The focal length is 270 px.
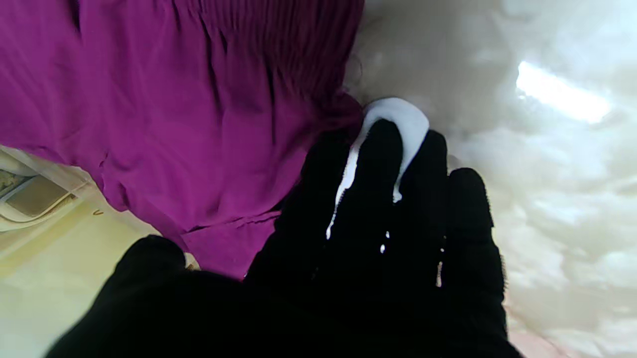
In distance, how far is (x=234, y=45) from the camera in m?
0.164

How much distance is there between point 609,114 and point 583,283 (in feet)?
0.358

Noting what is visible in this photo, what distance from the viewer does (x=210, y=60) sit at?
0.178m

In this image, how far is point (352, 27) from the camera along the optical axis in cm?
11.9

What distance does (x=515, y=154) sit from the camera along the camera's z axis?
123 millimetres

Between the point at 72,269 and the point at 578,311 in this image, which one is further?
the point at 72,269

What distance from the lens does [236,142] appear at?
198 millimetres

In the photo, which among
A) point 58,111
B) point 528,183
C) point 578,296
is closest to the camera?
point 528,183

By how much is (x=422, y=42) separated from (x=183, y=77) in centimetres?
15.5

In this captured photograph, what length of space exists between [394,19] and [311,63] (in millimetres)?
47

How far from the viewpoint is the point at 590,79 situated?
9.2cm

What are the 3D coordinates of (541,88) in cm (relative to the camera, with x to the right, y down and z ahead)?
(8.3, -3.3, 10.2)

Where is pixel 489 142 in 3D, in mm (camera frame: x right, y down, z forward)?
(77, -15, 124)

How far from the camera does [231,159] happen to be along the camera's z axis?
0.207m

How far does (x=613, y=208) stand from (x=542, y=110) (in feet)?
0.199

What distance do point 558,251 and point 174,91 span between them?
258mm

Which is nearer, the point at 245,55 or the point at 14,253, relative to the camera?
the point at 245,55

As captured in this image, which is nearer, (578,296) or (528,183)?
(528,183)

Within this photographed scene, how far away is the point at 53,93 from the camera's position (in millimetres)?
247

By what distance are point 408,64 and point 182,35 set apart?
14.6 cm

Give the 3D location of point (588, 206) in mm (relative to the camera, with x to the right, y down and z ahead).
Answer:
(124, 15, 124)

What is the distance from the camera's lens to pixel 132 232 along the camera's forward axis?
66.2 centimetres

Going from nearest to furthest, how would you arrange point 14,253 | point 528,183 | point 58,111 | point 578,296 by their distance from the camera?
point 528,183
point 578,296
point 58,111
point 14,253
